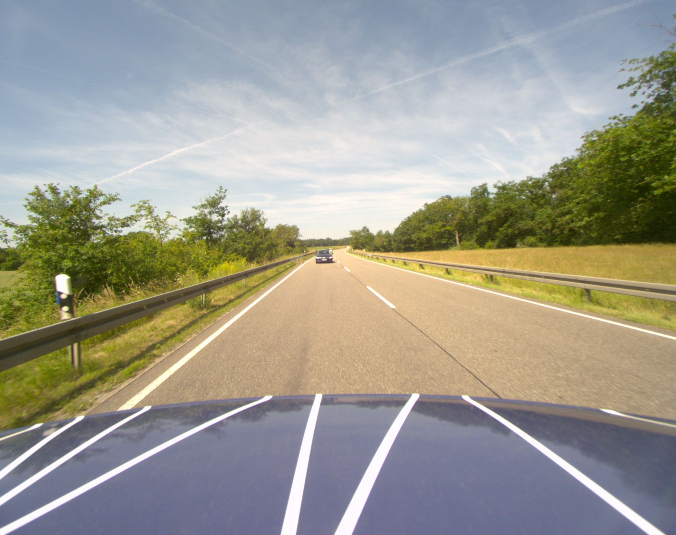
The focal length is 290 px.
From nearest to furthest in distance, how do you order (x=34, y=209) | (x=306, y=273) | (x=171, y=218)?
1. (x=34, y=209)
2. (x=171, y=218)
3. (x=306, y=273)

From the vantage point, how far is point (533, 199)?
255 feet

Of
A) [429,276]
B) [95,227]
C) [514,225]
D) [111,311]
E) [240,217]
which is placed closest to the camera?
[111,311]

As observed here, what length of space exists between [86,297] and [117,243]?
236 cm

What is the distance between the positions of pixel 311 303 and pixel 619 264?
32.9 metres

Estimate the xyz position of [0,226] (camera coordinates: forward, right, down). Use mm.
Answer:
(7936, -10287, -1237)

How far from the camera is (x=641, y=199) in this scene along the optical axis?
10.2 metres

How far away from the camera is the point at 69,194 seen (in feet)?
30.2

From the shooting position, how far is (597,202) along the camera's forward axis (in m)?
10.1

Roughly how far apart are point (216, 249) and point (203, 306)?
17883 mm

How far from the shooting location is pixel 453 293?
10427mm

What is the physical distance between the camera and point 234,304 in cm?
874

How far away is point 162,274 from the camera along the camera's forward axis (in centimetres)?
1307

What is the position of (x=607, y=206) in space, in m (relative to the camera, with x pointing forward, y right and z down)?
(9.70, 8.58, -1.98)

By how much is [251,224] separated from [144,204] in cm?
2771

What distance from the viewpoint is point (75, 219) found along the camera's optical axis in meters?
9.27

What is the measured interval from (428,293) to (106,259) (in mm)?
11709

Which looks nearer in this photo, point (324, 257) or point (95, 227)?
point (95, 227)

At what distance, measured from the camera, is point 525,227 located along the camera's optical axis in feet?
268

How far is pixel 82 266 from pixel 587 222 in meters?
16.9

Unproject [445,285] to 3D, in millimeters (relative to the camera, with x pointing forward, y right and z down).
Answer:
(12487, 4455, 736)

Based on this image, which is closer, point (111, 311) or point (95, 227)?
point (111, 311)

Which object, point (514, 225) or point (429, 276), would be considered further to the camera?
point (514, 225)
